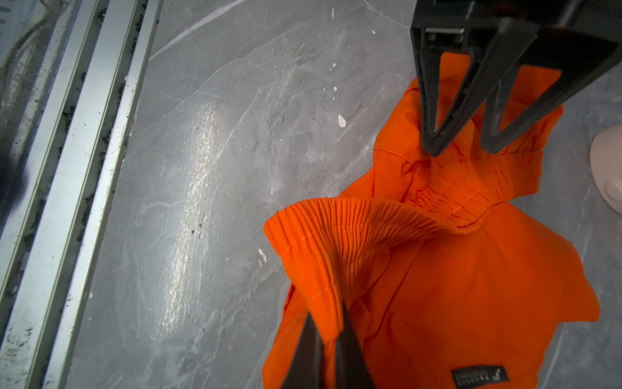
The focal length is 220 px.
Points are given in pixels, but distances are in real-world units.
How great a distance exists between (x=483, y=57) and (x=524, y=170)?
182mm

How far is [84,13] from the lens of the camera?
19.5 cm

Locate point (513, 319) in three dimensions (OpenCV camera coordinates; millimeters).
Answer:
(159, 105, 183)

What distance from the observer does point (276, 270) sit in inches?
7.62

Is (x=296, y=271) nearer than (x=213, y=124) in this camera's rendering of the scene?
Yes

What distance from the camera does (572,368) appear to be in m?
0.235

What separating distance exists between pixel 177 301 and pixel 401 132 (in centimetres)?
21.9

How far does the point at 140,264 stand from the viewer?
0.174 meters

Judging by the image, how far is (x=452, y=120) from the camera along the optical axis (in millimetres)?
147

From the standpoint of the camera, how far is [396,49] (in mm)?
261

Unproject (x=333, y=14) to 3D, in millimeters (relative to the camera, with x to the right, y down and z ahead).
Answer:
(9, -188, 251)

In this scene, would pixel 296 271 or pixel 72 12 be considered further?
pixel 72 12

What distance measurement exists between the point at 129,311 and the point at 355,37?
32.5 centimetres

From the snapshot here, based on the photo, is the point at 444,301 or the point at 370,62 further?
the point at 370,62

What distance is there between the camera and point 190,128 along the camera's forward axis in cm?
19.9

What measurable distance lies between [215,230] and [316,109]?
0.146 meters

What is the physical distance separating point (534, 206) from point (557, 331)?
0.427ft

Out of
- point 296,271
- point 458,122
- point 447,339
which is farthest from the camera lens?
point 447,339

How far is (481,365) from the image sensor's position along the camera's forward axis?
0.563 feet

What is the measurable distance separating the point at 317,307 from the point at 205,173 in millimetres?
169

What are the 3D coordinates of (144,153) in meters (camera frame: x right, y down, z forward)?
(-0.157, -0.028, 0.188)

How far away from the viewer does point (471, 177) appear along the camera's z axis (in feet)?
0.690

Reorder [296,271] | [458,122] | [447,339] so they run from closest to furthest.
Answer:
[296,271] → [458,122] → [447,339]
